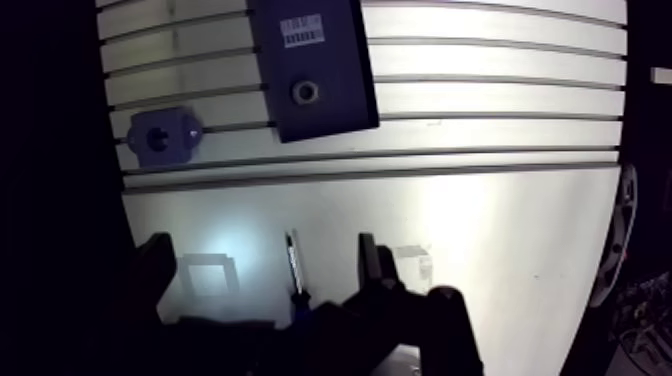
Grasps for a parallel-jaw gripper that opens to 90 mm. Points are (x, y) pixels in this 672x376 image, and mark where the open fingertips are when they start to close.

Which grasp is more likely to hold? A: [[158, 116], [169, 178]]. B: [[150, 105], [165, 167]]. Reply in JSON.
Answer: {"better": "B", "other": "finger_hits_object"}

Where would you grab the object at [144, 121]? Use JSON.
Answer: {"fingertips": [[154, 105], [164, 168]]}

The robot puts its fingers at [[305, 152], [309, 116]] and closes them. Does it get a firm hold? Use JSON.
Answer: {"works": true}

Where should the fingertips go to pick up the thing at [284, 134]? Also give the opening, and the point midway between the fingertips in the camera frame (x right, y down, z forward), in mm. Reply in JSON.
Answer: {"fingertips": [[307, 146], [308, 123]], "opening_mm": 30, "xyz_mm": [-31, -82, 489]}

